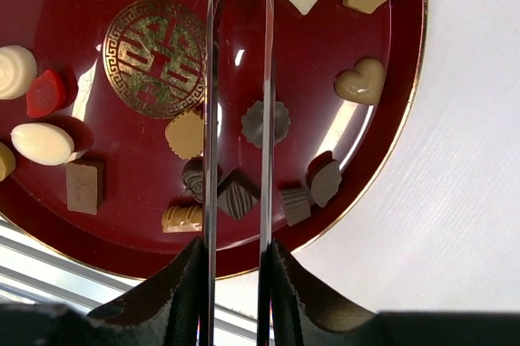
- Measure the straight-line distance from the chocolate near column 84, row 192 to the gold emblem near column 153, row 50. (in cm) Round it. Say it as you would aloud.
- ten centimetres
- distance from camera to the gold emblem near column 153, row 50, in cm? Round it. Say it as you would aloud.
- twenty-two centimetres
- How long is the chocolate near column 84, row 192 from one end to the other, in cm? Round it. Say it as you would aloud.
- four centimetres
